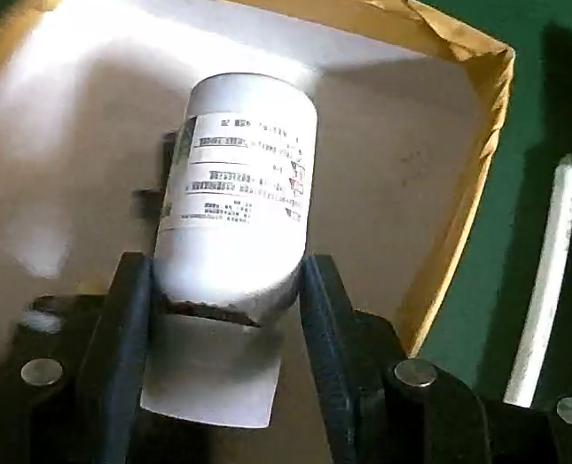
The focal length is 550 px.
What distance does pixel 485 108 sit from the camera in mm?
139

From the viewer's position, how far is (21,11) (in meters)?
0.19

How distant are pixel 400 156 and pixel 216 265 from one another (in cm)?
8.4

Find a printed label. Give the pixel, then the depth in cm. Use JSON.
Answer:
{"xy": [239, 183], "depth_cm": 11.7}

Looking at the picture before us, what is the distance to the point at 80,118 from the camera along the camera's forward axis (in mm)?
197

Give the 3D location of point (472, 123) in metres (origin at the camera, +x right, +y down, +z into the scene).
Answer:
(0.057, -0.031, 0.159)

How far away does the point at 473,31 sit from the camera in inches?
5.31

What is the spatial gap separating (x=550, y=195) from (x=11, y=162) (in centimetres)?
19.6

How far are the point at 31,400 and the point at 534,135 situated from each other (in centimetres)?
16.4

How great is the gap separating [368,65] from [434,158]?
0.04 meters

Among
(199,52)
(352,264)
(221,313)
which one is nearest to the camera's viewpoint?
(221,313)

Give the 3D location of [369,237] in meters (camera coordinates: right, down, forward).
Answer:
(0.025, 0.002, 0.165)

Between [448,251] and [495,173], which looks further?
[495,173]

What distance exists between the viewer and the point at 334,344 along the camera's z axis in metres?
0.09

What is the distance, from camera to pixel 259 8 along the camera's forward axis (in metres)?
0.17

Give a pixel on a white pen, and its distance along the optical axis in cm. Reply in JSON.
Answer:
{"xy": [550, 255], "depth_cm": 15.1}

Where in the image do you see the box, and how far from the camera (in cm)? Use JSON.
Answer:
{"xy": [487, 130], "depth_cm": 13.0}

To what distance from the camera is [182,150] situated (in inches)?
4.85

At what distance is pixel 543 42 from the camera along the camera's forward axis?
0.585 feet

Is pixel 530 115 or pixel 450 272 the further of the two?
pixel 530 115
